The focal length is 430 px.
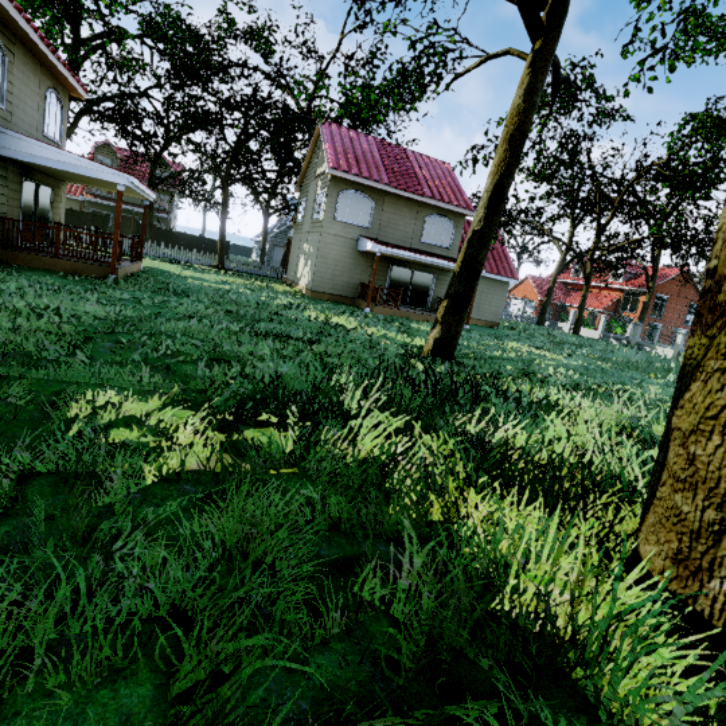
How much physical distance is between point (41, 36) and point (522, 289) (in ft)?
168

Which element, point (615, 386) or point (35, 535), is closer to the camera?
point (35, 535)

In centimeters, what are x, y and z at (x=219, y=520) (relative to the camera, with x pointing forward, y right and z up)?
(301, -96, -106)

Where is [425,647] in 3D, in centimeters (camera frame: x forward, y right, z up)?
(227, 33, -148)

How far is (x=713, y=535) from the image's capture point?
243 centimetres

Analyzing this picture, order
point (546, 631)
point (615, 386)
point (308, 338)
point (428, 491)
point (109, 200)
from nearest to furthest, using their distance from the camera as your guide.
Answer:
1. point (546, 631)
2. point (428, 491)
3. point (308, 338)
4. point (615, 386)
5. point (109, 200)

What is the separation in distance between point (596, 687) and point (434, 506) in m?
1.67

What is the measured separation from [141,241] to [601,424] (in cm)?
1872

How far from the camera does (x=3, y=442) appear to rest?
350cm

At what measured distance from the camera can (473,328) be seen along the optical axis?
77.7 ft

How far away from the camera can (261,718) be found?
5.93 feet

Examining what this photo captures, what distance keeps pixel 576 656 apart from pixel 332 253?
70.1 ft

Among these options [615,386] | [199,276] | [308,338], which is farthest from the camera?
[199,276]

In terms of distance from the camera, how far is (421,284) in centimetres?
2423

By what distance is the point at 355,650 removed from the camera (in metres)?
2.19

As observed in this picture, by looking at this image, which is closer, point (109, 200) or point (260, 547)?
point (260, 547)

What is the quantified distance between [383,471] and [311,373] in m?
2.89

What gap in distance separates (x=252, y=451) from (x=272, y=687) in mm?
2014

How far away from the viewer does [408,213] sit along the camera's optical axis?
22.9 metres

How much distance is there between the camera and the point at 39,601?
2180 mm

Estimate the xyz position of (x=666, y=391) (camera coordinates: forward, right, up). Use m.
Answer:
(13.35, 9.84, -0.92)

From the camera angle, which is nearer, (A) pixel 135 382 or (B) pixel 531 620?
(B) pixel 531 620

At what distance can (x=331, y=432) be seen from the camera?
4.49 metres
